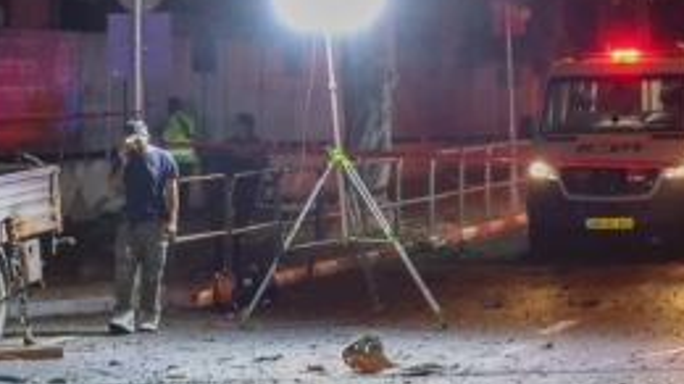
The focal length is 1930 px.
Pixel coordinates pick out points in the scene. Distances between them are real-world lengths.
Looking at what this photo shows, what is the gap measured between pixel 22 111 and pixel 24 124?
190 mm

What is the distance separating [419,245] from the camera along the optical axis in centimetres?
2287

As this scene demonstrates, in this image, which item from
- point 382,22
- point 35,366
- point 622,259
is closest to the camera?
point 35,366

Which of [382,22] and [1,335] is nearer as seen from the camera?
[1,335]

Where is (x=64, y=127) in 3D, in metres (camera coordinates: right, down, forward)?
(-3.85, -0.89, 26.62)

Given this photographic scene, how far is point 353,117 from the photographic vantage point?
26.3 m

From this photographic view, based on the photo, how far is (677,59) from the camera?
22.0 meters

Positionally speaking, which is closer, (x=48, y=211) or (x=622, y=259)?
(x=48, y=211)

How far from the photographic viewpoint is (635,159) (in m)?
21.1

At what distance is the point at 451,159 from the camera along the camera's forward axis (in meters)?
22.5

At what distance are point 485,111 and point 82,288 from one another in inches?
942

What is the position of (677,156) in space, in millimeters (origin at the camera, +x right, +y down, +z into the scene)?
(3636, -385, 21089)

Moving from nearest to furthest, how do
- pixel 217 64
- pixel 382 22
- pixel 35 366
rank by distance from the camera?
pixel 35 366 → pixel 382 22 → pixel 217 64

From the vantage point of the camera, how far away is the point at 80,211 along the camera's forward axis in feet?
85.5

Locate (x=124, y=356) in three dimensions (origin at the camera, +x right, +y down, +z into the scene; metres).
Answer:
(-1.61, 1.22, 14.22)

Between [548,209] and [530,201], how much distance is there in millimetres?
273

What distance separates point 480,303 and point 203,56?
14.5 metres

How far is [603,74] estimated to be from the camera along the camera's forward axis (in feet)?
72.3

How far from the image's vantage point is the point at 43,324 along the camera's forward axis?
1641 centimetres

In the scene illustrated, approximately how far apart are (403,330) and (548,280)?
4.17 m

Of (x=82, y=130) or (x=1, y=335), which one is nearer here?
(x=1, y=335)

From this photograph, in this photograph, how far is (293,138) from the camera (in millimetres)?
31652

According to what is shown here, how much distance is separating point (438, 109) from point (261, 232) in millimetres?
17009
